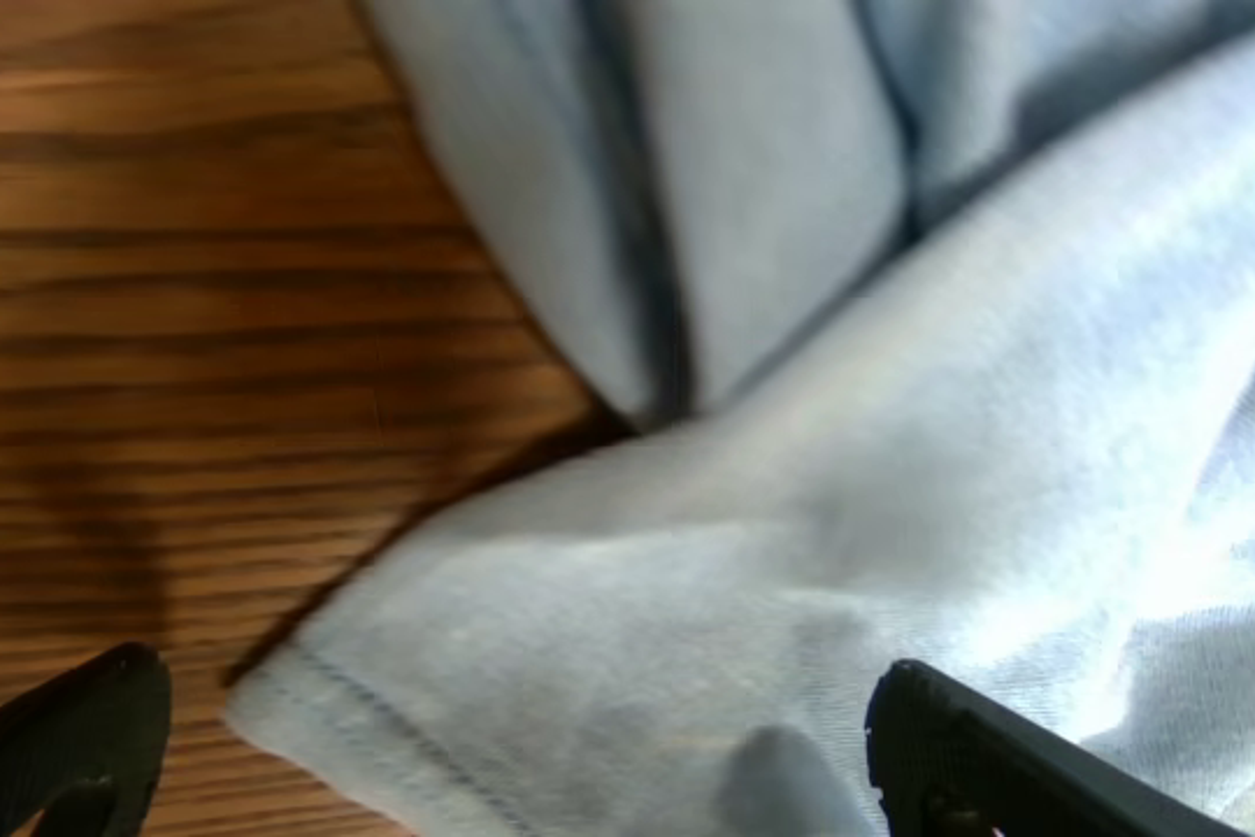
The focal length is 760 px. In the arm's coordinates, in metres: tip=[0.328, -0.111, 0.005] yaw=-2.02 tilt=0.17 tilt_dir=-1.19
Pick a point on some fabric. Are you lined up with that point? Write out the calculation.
Fabric: at (872, 222)
Where the gripper would land: (508, 626)
Offset right in the picture ≈ 0.045 m
Offset up in the picture ≈ 0.057 m
Picture right, in the arm's axes = (cos(yaw), sin(yaw)) = (cos(-2.02), sin(-2.02)) = (-0.434, -0.901)
Picture up, in the arm's axes = (-sin(yaw), cos(yaw)) = (0.901, -0.434)
Move = offset right × picture right + offset up × picture up = 0.045 × (-0.434, -0.901) + 0.057 × (0.901, -0.434) = (0.032, -0.065) m
Goal = tip + move = (0.328, -0.111) + (0.032, -0.065) = (0.360, -0.176) m
Length of the move = √(0.032² + (-0.065)²) = 0.072 m
Lined up (within 0.02 m)? 0.072 ≥ 0.02, so no
